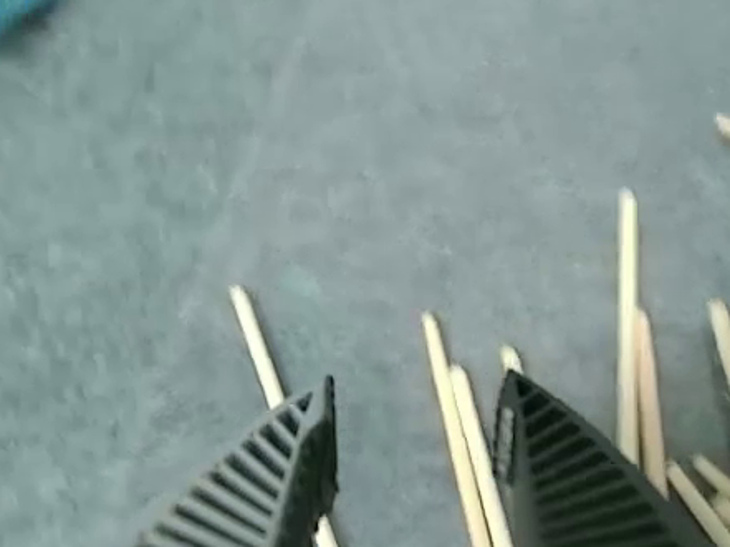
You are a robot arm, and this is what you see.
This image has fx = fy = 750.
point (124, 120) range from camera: 350 mm.
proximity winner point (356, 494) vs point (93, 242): Point (356, 494).
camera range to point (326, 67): 341 mm.
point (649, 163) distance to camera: 284 mm.
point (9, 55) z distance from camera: 387 mm.
